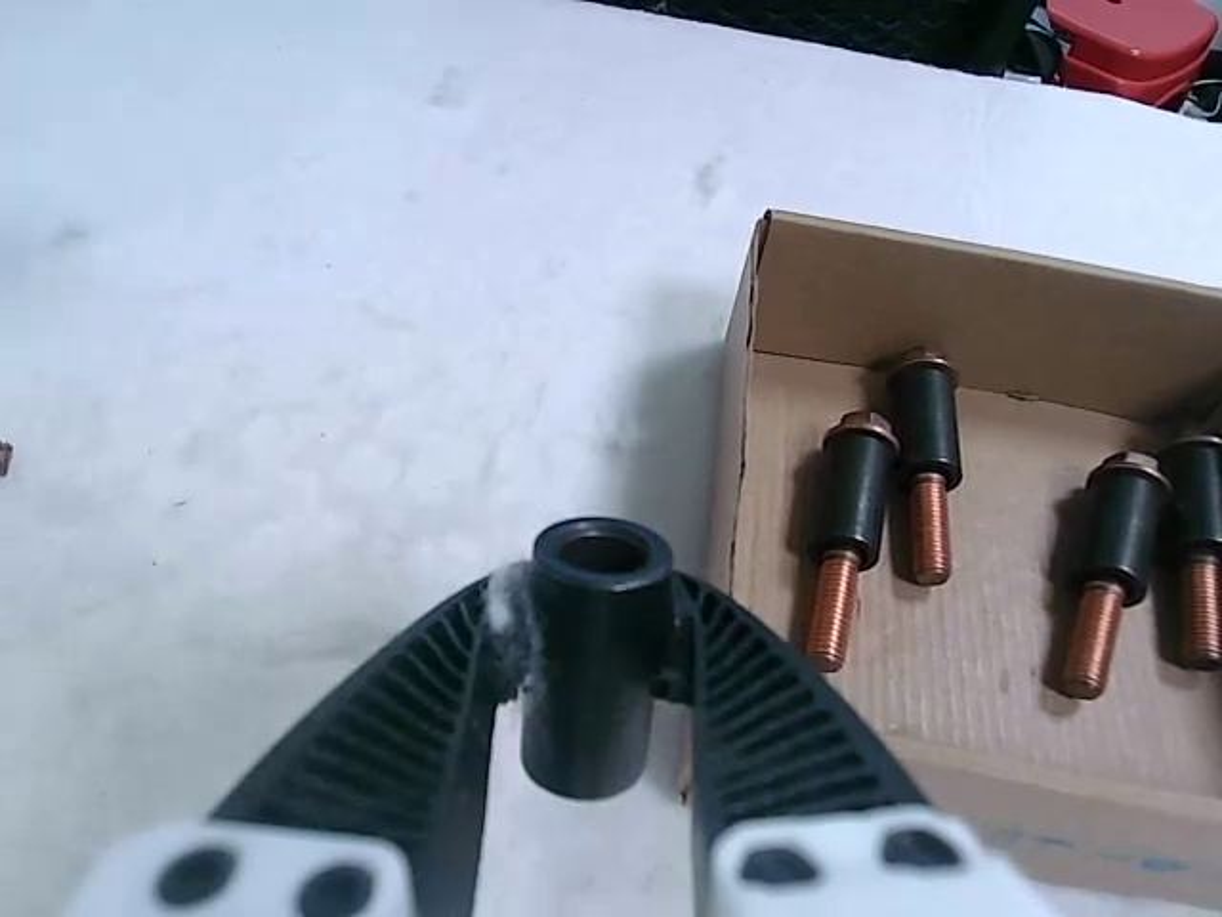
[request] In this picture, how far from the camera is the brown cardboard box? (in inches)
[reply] Close to 9 inches.
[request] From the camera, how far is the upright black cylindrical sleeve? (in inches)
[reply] Roughly 5 inches.
